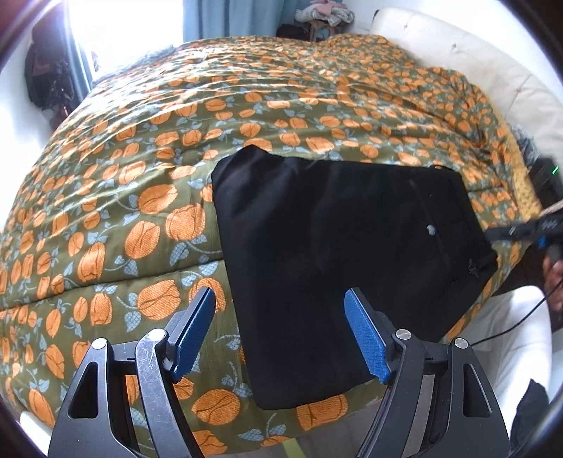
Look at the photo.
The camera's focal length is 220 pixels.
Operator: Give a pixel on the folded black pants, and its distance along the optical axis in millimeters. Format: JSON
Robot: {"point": [337, 254], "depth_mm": 192}
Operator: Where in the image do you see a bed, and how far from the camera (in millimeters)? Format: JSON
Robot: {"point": [140, 148], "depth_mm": 299}
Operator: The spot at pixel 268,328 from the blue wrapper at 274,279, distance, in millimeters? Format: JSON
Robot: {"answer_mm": null}
